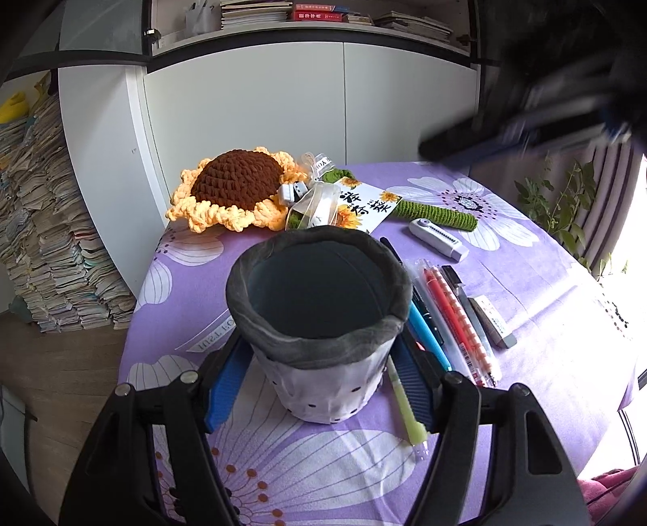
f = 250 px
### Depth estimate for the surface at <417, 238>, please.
It's 27.7 cm away.

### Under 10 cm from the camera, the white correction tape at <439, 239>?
no

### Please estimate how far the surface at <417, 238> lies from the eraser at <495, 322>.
13.9 cm or so.

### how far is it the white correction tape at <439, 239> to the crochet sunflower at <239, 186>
Straight line: 23.7 cm.

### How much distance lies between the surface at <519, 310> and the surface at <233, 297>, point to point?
Close to 24.5 cm.

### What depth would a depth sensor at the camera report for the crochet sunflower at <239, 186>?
Roughly 27.1 cm from the viewpoint.

